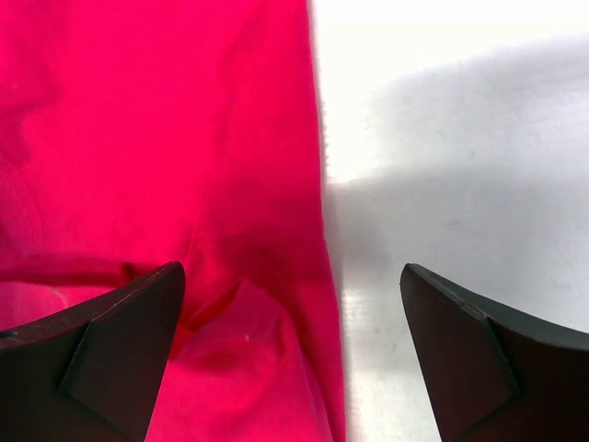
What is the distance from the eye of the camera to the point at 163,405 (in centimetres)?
18.2

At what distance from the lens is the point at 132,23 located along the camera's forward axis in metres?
0.157

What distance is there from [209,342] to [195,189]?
0.244ft

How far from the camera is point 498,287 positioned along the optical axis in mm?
152

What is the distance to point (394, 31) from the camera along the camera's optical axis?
0.137m

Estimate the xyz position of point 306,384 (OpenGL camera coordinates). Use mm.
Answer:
(7, -77, -174)

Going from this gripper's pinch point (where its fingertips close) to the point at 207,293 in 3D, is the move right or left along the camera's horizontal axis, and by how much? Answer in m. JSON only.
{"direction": "left", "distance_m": 0.038}

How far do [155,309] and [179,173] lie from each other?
0.071 metres

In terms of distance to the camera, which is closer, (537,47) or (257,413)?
(537,47)

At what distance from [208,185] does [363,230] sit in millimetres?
73

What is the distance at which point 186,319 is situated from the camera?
181 millimetres

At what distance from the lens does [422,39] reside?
13.6cm

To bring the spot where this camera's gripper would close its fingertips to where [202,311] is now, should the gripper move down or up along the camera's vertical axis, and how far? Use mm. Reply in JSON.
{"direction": "down", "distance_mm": 25}

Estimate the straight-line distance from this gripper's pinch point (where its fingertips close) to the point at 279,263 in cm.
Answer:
2.0

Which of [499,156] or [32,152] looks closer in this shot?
[499,156]

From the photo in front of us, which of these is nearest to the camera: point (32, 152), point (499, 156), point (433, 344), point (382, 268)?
point (433, 344)

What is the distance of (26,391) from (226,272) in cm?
11.1

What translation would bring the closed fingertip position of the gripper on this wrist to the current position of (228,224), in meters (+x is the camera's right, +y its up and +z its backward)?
(-0.026, 0.018, -0.018)

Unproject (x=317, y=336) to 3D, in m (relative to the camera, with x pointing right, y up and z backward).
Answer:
(0.012, -0.054, -0.172)

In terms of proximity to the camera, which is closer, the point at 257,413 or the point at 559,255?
the point at 559,255

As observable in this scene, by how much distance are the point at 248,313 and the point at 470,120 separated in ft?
0.420

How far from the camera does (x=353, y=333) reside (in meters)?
0.170

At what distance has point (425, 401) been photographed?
0.562 ft

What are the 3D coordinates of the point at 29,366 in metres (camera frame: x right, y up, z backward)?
(-0.047, -0.026, -0.065)

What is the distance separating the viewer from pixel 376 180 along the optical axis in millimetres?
152

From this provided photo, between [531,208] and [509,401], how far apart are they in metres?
0.096

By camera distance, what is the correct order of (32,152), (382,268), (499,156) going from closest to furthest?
(499,156) < (382,268) < (32,152)
